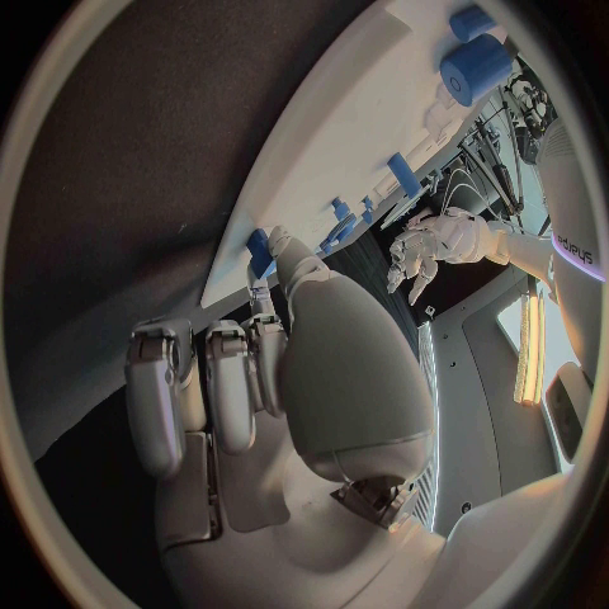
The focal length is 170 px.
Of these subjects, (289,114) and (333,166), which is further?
(333,166)

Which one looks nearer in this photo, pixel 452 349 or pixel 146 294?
pixel 146 294

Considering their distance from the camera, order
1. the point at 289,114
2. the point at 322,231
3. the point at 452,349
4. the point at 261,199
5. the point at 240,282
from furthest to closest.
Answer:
1. the point at 452,349
2. the point at 322,231
3. the point at 240,282
4. the point at 261,199
5. the point at 289,114

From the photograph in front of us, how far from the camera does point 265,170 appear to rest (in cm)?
7.5

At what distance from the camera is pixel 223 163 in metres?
0.065

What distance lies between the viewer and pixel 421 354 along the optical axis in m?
2.000

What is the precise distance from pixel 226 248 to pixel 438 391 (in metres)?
2.104

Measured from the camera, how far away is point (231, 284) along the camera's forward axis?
173mm

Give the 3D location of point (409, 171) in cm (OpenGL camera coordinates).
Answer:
(9.9, 9.7, -11.8)

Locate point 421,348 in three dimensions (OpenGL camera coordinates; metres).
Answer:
(1.778, -0.507, -2.090)

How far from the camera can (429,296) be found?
228.1 cm

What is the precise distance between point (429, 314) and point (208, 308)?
307.4cm

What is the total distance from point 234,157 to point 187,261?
6.5 centimetres

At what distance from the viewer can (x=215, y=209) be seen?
0.279 ft

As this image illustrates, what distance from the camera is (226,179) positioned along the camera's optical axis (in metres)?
0.074

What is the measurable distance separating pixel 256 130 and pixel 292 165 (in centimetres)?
2.2

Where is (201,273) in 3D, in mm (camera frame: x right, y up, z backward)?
(-80, 21, -124)

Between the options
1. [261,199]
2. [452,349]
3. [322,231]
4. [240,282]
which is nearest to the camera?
[261,199]

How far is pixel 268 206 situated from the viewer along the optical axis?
0.273ft

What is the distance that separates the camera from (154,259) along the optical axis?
0.074 meters

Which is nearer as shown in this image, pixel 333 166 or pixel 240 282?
pixel 333 166

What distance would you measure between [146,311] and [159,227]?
6.8 cm

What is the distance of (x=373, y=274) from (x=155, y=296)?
1937mm
